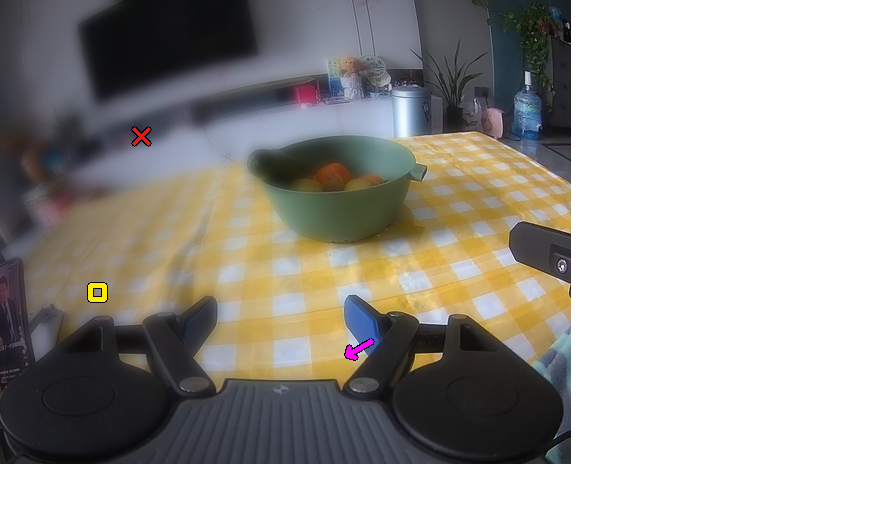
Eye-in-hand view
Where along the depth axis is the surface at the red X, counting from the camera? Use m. 1.84 m
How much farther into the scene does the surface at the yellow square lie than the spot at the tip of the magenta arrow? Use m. 0.11 m
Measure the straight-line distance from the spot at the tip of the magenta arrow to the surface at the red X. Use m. 2.13 m
